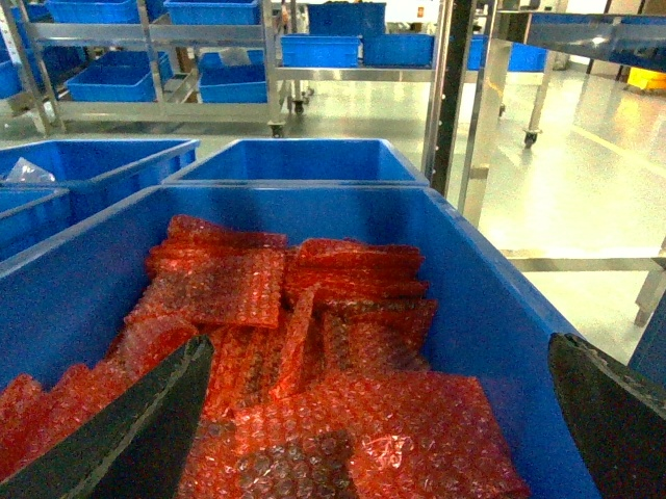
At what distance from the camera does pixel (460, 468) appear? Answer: Depth: 20.7 centimeters.
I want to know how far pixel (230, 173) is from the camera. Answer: 81.1 centimeters from the camera.
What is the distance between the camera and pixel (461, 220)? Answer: It's 39.0 centimeters away.
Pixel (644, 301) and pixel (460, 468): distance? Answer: About 101.6 centimeters.
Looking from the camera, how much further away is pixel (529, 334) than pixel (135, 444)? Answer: Looks like 15.9 centimeters.
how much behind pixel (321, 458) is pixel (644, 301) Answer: Roughly 75.6 centimeters farther from the camera.
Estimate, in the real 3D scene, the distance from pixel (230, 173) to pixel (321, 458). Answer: Around 67.8 centimeters, point to point.
